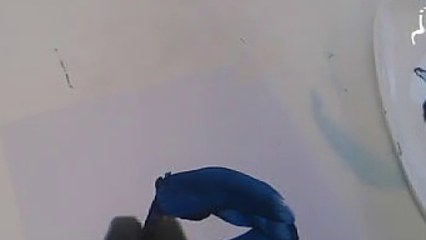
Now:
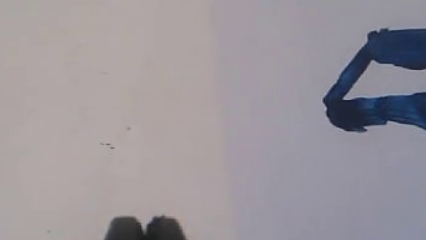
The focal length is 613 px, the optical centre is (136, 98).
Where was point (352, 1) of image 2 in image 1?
[138, 142]
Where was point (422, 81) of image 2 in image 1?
[203, 234]
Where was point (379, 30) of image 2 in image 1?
[164, 175]
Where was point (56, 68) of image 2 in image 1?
out of view
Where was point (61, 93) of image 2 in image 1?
out of view
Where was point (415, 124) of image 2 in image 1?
out of view
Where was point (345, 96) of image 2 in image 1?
out of view
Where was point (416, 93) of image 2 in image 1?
out of view
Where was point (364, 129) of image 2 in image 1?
out of view
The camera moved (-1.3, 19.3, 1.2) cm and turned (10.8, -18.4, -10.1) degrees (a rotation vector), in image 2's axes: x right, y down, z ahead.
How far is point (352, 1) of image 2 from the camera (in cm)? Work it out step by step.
In image 1: (138, 142)
Lens distortion: small
Without the rotation = (138, 142) rotated by (-10.8, 18.4, 10.1) degrees = (326, 285)
Disparity in y = 285 - 1 = 284 px
Pixels from centre = 285 - 98 = 187 px
Depth = (focal length * move down - pixels from centre * move ahead) / disparity = (613 * 19.3 - 187 * 1.2) / 284 = (11830.9 - 224.4) / 284 = 11606.5 / 284 = 40.9 cm
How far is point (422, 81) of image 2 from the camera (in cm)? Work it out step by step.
In image 1: (203, 234)
Lens distortion: small
Without the rotation = (203, 234) rotated by (-10.8, 18.4, 10.1) degrees = (387, 412)
Disparity in y = 412 - 81 = 331 px
Pixels from centre = 412 - 98 = 314 px
Depth = (focal length * move down - pixels from centre * move ahead) / disparity = (613 * 19.3 - 314 * 1.2) / 331 = (11830.9 - 376.8) / 331 = 11454.1 / 331 = 34.6 cm
